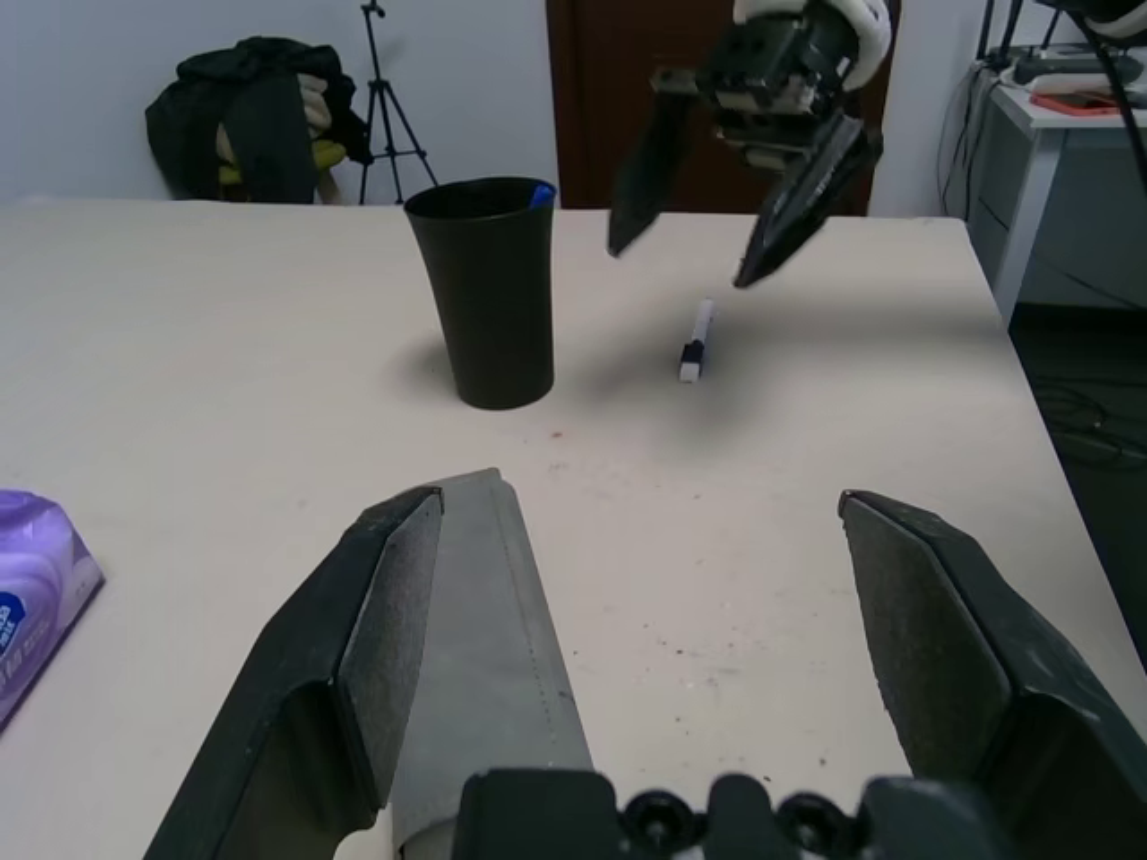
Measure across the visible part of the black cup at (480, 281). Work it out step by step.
Real size ~ 13.1 cm
Edge pixels: (480, 180), (480, 407)
Size in pixels = 407 - 180 = 227 px
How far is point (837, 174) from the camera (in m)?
0.292
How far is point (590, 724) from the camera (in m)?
0.234
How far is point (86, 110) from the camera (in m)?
1.443
